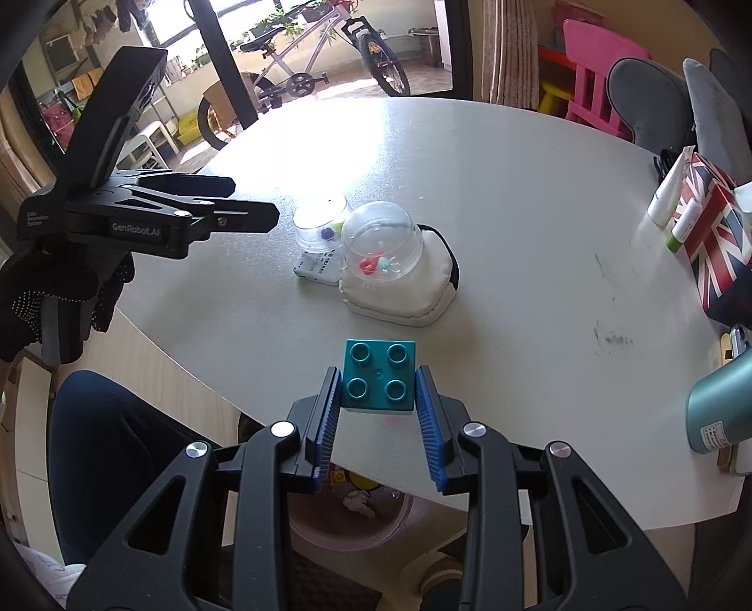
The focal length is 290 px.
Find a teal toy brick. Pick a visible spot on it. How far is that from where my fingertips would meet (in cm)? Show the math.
Where the fingertips would meet: pixel (378, 384), depth ~ 12.9 cm
Teal toy brick: pixel (379, 370), depth ~ 12.1 cm
Ahead = object depth - fingertip depth = 12.1 - 12.9 = -0.8 cm
Right of the fingertips ~ 0.0 cm
Down from the fingertips ~ -0.9 cm
Distance = sqrt(ahead**2 + right**2 + down**2) = sqrt((-0.8)**2 + 0.0**2 + (-0.9)**2) = 1.2 cm
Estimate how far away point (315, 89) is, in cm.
128.4
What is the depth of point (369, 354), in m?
0.12
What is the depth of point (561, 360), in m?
0.17
